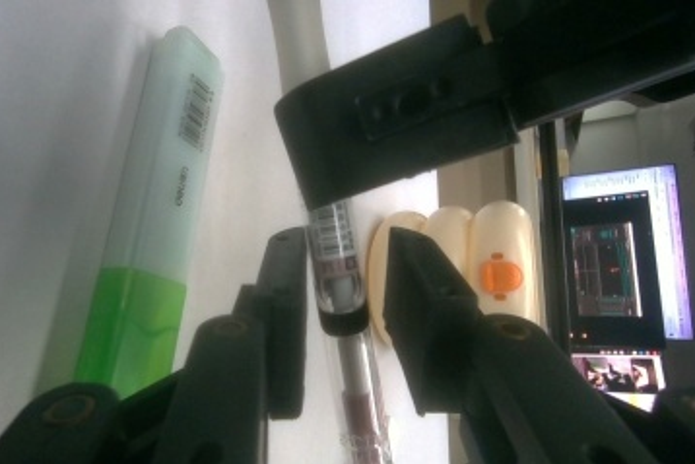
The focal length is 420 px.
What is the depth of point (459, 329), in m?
0.07
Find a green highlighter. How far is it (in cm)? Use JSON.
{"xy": [154, 224], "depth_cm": 11.3}
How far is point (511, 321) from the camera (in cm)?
7.1
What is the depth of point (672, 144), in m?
3.67
